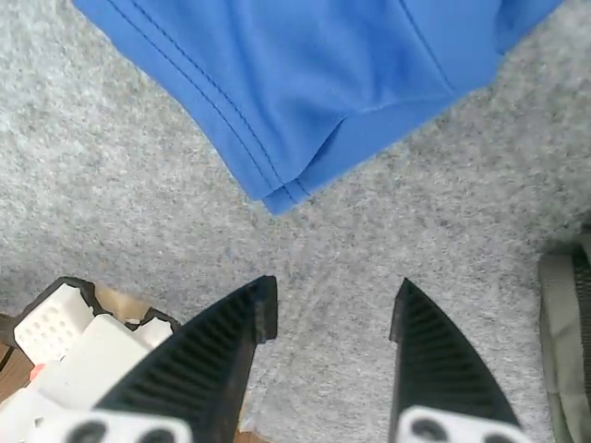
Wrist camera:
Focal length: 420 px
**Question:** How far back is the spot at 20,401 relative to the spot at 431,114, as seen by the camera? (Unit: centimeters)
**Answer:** 3.3 centimeters.

